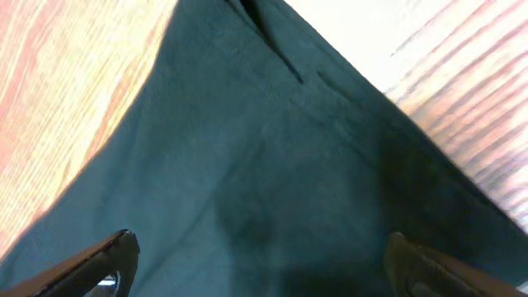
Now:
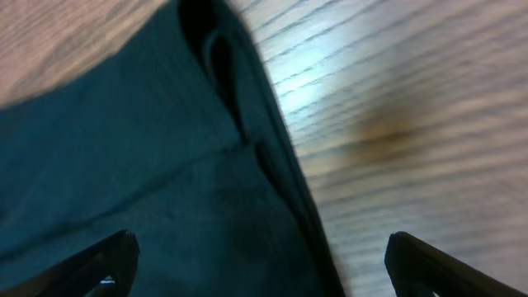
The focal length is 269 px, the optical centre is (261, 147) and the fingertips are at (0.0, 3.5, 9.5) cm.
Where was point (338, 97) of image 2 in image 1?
out of view
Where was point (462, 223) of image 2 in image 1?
out of view
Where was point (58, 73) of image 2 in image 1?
[118, 118]
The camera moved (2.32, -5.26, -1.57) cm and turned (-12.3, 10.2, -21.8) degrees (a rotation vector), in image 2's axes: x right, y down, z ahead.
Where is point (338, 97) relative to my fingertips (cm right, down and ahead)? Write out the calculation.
Match in image 1: out of view, so can't triangulate
Depth ≈ 13.6 cm
Right of the camera = (x - centre x) × depth / focal length = (338 - 261) × 13.6 / 269 = 3.9 cm
Down from the camera = (y - centre y) × depth / focal length = (97 - 147) × 13.6 / 269 = -2.5 cm
From the fingertips = (right, down, depth) - fingertips = (3.9, -2.5, 13.6) - (0.0, 3.5, 9.5) = (3.9, -6.0, 4.1) cm
Between the fingers? no
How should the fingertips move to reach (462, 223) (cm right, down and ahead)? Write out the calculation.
Match in image 1: out of view, so can't triangulate
Depth ≈ 13.1 cm
Right of the camera = (x - centre x) × depth / focal length = (462 - 261) × 13.1 / 269 = 9.8 cm
Down from the camera = (y - centre y) × depth / focal length = (223 - 147) × 13.1 / 269 = 3.7 cm
From the fingertips = (right, down, depth) - fingertips = (9.8, 3.7, 13.1) - (0.0, 3.5, 9.5) = (9.8, 0.2, 3.6) cm
Between the fingers? no
